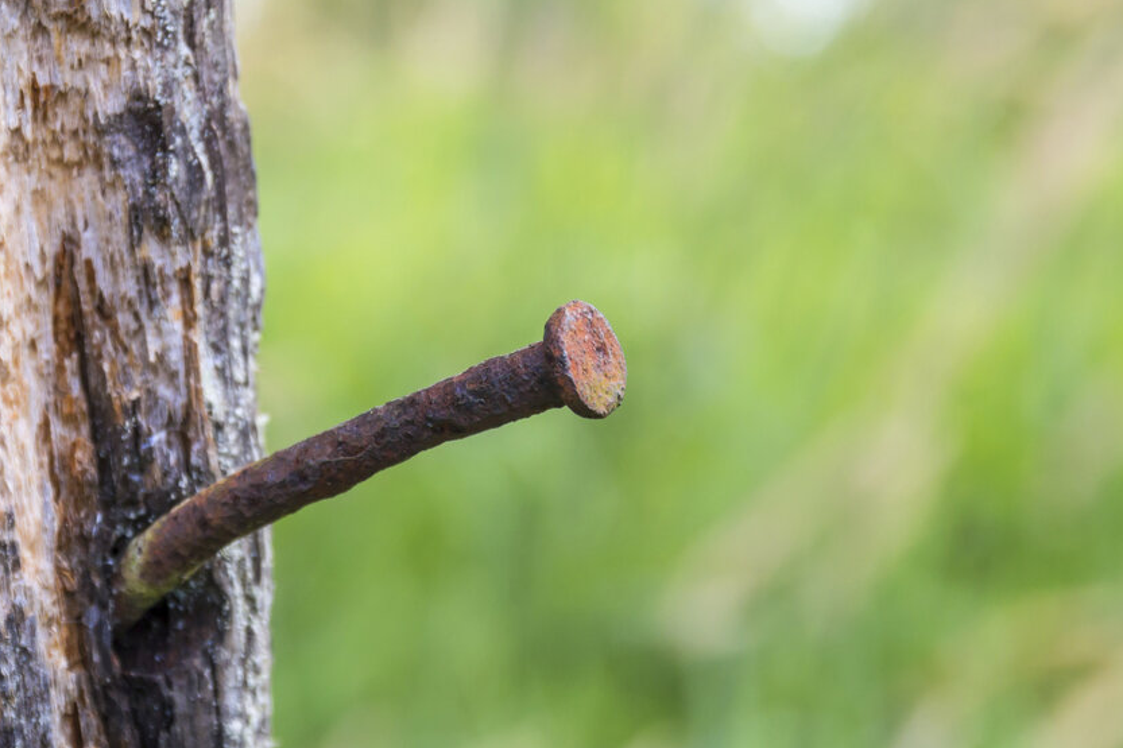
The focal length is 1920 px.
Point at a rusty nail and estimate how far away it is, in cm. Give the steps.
Pixel: (378, 446)
Edge pixels: (120, 568), (615, 340)
Size in the image = √((615 − 120)² + (568 − 340)²) = 545 px
Actual size ≈ 4.7 cm
Distance from the camera = focal length × actual size ÷ size in the image = 1920 × 4.7 ÷ 545 = 16.6 cm
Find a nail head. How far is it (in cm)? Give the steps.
Pixel: (587, 359)
Edge pixels: (566, 302), (604, 415)
Size in the image = √((604 − 566)² + (415 − 302)²) = 119 px
Actual size ≈ 1.0 cm
Distance from the camera = focal length × actual size ÷ size in the image = 1920 × 1.0 ÷ 119 = 16.1 cm
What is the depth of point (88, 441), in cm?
18.2
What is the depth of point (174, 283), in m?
0.181
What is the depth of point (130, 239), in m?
0.180
